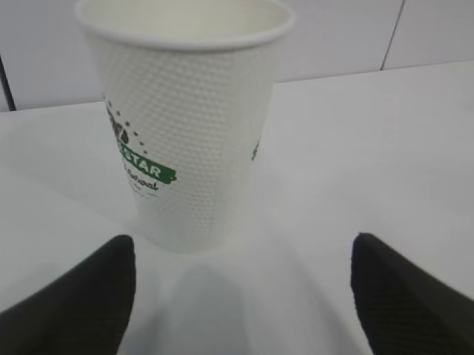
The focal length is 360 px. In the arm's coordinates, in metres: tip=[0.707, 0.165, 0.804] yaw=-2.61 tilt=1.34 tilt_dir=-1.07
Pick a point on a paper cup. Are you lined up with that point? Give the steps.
Paper cup: at (185, 126)
Spot straight below the gripper: (228, 352)
Error right in the picture ≈ -0.025 m
Error up in the picture ≈ 0.040 m
Picture right, in the arm's axes = (cos(yaw), sin(yaw)) = (cos(-2.61), sin(-2.61)) = (-0.862, -0.507)
Picture up, in the arm's axes = (-sin(yaw), cos(yaw)) = (0.507, -0.862)
Move = error right · picture right + error up · picture up = -0.025 · (-0.862, -0.507) + 0.040 · (0.507, -0.862) = (0.042, -0.022) m
Goal = tip + move = (0.707, 0.165) + (0.042, -0.022) = (0.749, 0.143) m
Length of the move = √(0.042² + (-0.022)²) = 0.047 m
Lined up (within 0.02 m)? 0.047 ≥ 0.02, so no
